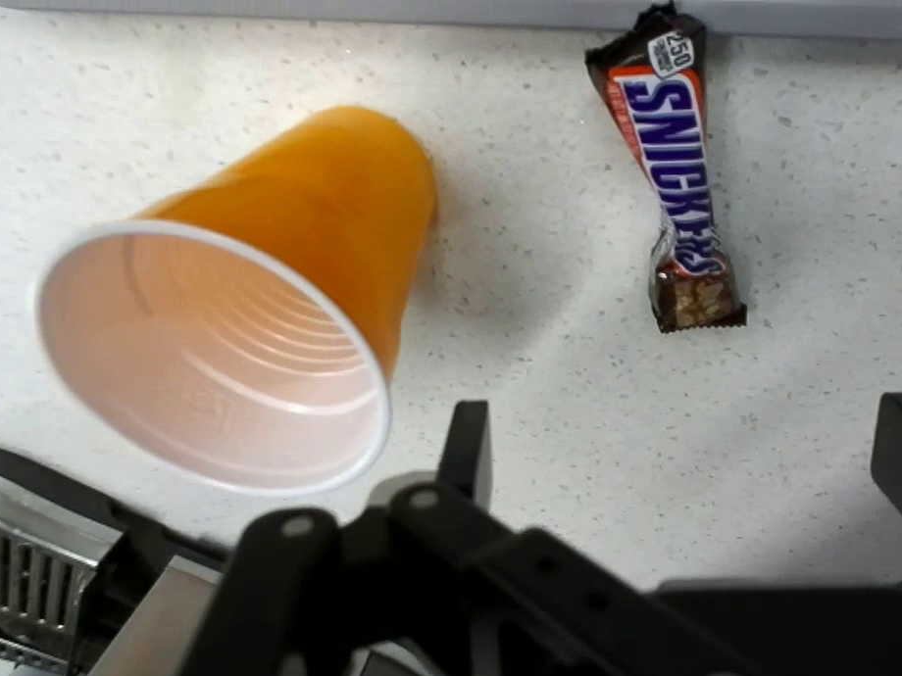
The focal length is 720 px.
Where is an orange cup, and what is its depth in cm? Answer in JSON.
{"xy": [222, 302], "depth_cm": 23.0}
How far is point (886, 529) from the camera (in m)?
0.362
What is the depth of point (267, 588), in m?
0.092
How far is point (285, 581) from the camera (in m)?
0.093
